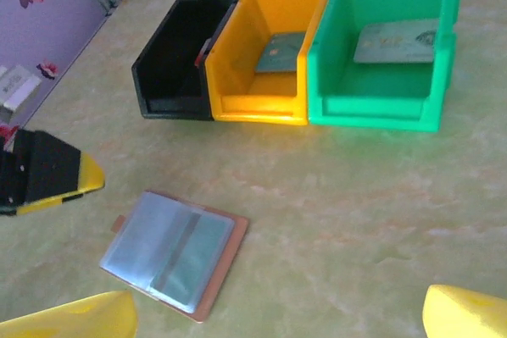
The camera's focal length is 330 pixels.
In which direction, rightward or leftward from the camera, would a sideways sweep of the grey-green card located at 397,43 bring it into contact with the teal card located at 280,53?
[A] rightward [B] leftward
B
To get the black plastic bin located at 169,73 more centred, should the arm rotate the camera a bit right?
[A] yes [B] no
B
